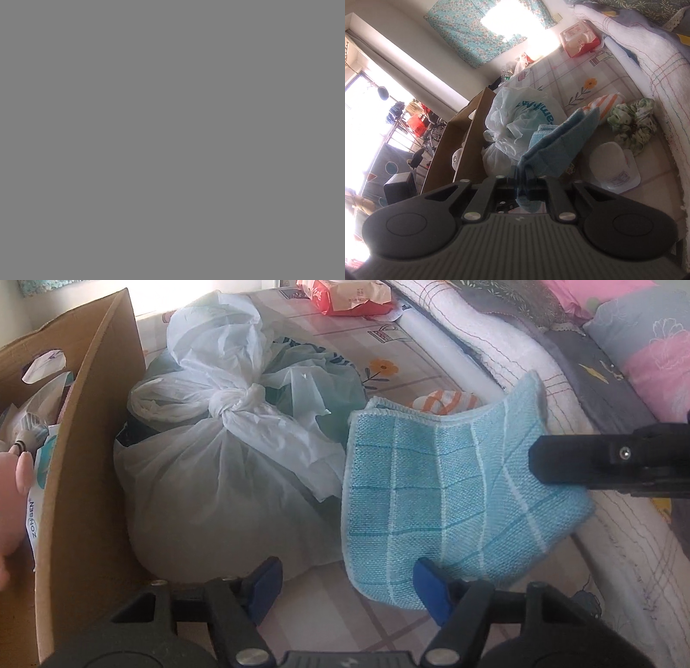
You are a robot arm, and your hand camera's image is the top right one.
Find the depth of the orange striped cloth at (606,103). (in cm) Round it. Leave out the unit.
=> 24
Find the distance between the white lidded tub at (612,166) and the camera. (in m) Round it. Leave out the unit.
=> 0.16
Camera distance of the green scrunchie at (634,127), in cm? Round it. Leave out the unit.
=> 20
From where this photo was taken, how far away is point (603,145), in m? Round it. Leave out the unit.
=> 0.18
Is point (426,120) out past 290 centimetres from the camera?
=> no
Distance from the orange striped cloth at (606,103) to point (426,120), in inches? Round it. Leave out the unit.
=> 97
